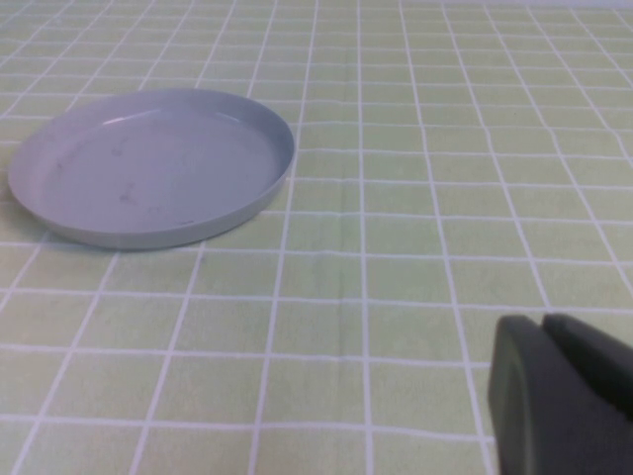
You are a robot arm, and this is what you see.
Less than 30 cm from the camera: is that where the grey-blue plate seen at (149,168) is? No
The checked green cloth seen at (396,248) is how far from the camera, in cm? 36.1 cm
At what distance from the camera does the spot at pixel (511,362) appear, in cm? 9.8 cm
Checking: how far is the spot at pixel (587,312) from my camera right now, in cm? 32.5 cm
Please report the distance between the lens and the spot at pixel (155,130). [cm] 46.0 cm
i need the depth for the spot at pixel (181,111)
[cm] 47.8 cm
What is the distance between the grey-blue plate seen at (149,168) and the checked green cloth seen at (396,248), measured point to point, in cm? 18.3 cm
